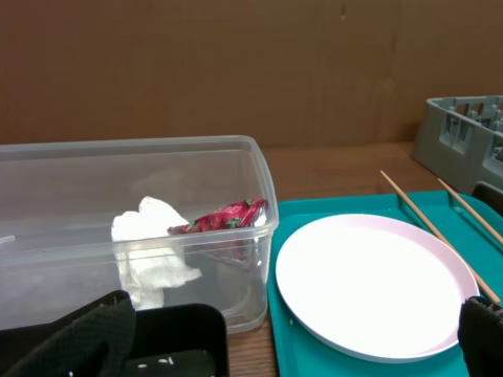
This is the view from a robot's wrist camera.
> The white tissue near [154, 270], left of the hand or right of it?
Left
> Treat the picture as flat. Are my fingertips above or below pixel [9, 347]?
Above
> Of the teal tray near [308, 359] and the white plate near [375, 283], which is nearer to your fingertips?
The teal tray
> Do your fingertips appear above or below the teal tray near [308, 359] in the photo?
Above
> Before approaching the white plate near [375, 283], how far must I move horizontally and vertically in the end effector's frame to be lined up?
Right by 7.5 centimetres / down by 15.6 centimetres
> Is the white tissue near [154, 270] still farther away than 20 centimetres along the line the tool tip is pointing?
No
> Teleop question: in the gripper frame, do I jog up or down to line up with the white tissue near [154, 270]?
Down
